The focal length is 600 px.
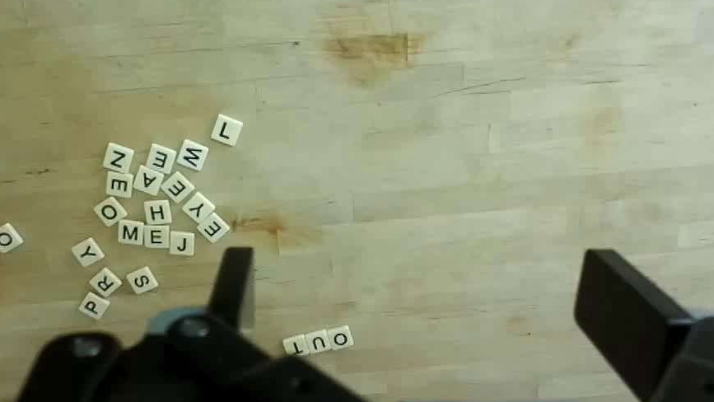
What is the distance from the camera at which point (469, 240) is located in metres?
0.49

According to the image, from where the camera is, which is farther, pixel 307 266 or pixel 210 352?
pixel 307 266

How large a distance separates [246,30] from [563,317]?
0.35 m

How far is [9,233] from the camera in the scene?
0.44 metres

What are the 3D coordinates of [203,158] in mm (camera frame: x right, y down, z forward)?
(-114, -31, 438)

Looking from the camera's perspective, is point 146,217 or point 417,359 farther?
point 417,359

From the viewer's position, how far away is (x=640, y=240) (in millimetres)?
509

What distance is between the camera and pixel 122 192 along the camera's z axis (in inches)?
17.30

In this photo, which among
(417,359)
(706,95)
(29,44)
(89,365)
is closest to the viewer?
(89,365)

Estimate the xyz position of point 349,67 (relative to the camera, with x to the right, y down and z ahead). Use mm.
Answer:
(-6, -95, 433)

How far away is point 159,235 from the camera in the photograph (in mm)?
454

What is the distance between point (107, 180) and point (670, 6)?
0.42 meters

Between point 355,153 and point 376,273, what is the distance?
0.335 feet

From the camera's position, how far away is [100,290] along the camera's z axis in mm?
463

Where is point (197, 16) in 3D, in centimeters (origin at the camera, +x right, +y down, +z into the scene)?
(-11.0, -12.7, 40.8)

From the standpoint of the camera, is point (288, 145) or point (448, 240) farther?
point (448, 240)

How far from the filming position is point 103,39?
0.41 metres

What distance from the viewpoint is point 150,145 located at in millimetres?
433

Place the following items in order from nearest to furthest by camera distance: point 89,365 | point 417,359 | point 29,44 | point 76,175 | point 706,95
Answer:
1. point 89,365
2. point 29,44
3. point 76,175
4. point 706,95
5. point 417,359

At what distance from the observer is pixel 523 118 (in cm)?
46.2

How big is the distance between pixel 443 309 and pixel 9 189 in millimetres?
355

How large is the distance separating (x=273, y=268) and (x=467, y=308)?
16.5 centimetres

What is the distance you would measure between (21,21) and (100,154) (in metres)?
0.10
